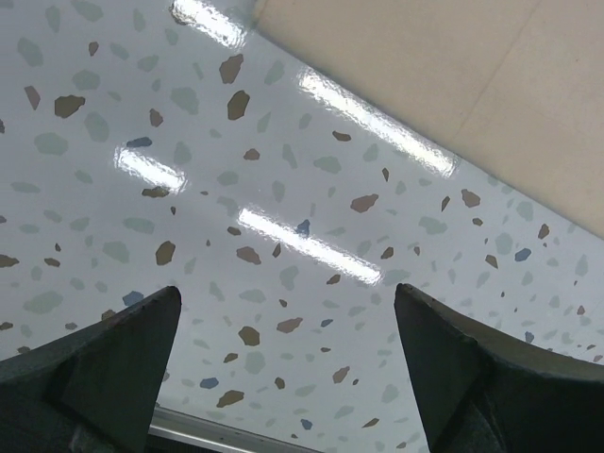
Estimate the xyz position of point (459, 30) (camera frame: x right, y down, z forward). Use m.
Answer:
(0.104, -0.137, 0.250)

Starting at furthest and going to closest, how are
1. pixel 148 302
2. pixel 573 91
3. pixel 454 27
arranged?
pixel 573 91
pixel 454 27
pixel 148 302

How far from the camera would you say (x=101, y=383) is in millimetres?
88

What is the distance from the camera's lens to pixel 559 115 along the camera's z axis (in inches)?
11.03

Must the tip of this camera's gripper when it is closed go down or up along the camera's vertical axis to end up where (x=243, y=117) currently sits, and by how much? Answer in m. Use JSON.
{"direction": "up", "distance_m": 0.100}

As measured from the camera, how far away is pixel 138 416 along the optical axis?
4.23 inches

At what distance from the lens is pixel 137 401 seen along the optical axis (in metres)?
0.107

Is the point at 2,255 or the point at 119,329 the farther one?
the point at 2,255

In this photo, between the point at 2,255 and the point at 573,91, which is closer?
the point at 2,255

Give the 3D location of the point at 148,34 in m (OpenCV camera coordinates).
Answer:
(-0.098, -0.119, 0.223)

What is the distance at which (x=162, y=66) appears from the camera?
23.0 cm

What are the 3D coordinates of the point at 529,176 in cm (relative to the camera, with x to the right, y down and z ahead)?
(17.9, -4.3, 29.5)

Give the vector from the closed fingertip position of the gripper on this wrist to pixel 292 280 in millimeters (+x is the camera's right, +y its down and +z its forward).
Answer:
(-5, 16, 146)

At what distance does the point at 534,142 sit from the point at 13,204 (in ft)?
1.245

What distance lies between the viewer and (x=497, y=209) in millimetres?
302

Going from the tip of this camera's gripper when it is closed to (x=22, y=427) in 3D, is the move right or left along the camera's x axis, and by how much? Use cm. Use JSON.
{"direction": "left", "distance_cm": 4.2}

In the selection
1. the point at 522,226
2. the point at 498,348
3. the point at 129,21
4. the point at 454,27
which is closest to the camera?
the point at 498,348

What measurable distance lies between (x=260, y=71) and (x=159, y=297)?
172 millimetres

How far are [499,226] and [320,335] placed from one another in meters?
0.177

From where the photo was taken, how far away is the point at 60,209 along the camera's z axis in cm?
24.9

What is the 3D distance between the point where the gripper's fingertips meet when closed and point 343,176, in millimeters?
143

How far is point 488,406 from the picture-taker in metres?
0.076

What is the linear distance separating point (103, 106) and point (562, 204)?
1.177ft

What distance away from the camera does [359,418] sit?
35.6 centimetres

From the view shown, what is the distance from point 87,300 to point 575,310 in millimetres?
433

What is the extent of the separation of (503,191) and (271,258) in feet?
0.641

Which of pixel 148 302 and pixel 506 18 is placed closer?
pixel 148 302
